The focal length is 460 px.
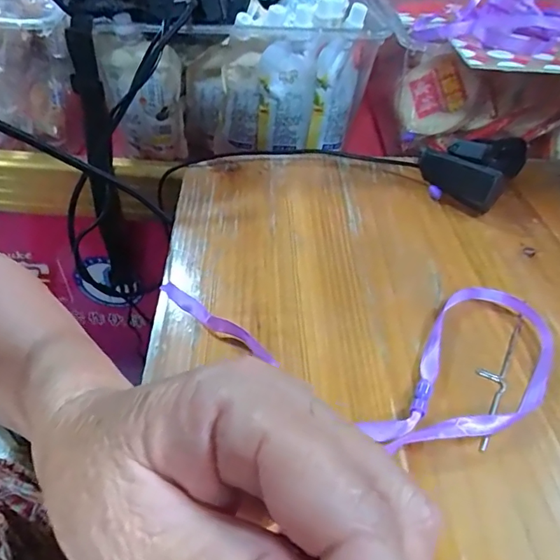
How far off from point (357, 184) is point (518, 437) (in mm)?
253

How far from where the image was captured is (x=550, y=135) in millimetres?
482

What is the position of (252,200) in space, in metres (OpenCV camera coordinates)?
(-0.024, -0.068, 0.392)

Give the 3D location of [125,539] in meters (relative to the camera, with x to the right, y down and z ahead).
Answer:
(-0.034, 0.057, 0.098)

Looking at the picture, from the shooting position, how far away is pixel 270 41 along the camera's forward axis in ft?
1.442

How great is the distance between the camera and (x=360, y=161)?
449mm

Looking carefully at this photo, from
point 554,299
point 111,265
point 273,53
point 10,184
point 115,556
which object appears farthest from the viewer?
point 111,265

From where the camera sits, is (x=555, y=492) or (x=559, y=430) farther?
(x=559, y=430)

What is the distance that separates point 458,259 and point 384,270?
57mm

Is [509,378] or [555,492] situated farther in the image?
[509,378]

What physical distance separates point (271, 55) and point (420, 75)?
0.167 metres

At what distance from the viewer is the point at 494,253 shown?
1.149ft

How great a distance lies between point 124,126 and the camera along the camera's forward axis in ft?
1.578

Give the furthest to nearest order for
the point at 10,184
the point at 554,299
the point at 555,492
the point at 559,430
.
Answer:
the point at 10,184 > the point at 554,299 > the point at 559,430 > the point at 555,492

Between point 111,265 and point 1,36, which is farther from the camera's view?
point 111,265

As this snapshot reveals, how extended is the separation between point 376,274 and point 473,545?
17.7 centimetres

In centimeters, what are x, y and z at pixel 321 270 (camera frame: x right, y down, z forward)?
(3.0, -0.7, 33.4)

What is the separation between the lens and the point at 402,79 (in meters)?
0.508

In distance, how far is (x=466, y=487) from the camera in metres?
0.222

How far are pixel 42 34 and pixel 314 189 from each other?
0.281 m

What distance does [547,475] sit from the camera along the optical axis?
229 millimetres

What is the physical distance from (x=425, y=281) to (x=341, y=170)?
161mm

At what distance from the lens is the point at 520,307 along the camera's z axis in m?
0.300
